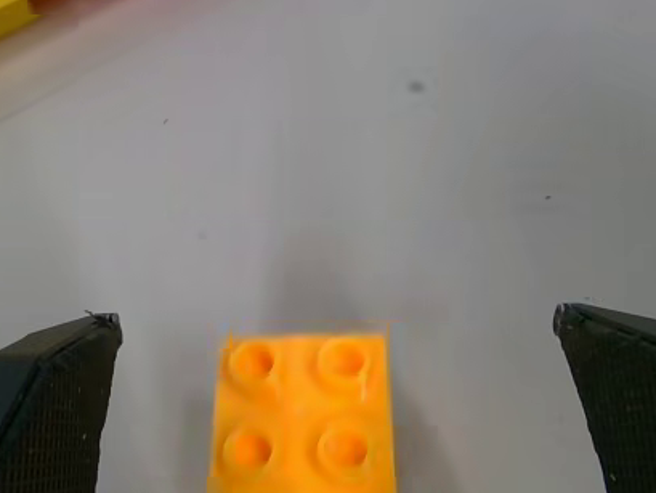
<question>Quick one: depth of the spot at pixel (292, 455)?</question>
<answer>Roughly 10.8 cm.</answer>
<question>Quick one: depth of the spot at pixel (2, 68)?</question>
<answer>Roughly 21.1 cm.</answer>
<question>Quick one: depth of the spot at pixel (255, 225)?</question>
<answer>Roughly 18.0 cm.</answer>
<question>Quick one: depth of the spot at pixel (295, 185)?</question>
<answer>Roughly 18.7 cm.</answer>
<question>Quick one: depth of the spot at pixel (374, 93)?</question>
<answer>Roughly 20.3 cm.</answer>
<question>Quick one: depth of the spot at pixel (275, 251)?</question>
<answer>Roughly 17.5 cm.</answer>
